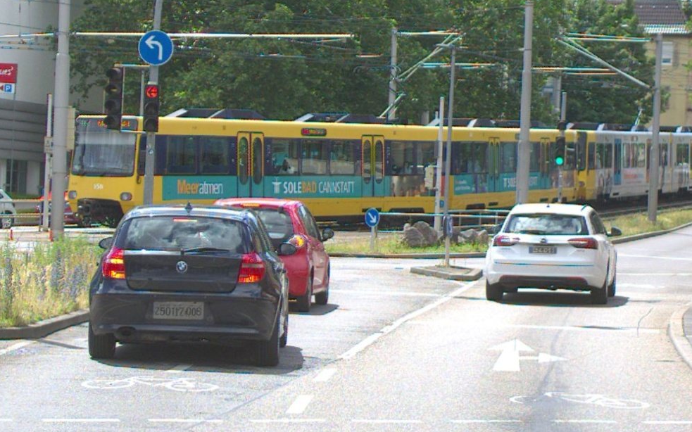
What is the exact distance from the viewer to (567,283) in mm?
36317

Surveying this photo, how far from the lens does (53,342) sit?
2315 cm

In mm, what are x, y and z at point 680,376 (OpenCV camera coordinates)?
(3012, 1438, 21825)

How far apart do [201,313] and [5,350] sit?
2123 mm

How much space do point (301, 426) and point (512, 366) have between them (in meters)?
6.48

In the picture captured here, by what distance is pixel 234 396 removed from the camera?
59.5 ft

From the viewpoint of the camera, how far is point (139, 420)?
1617cm

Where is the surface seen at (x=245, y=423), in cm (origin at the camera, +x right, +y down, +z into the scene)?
(-68, 139, 1622)

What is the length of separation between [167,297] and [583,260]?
15.4m

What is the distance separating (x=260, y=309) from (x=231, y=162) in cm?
5252

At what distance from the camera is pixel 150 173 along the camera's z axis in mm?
69848

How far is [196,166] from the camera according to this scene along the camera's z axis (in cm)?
7079

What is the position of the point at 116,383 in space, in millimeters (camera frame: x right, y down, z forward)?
(-1809, 1307, 18952)

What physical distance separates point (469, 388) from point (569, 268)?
1600cm

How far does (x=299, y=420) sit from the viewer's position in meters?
16.5

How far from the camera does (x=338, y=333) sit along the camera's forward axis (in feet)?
88.0

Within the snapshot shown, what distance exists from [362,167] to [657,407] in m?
61.1

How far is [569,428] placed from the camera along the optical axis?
16.5m
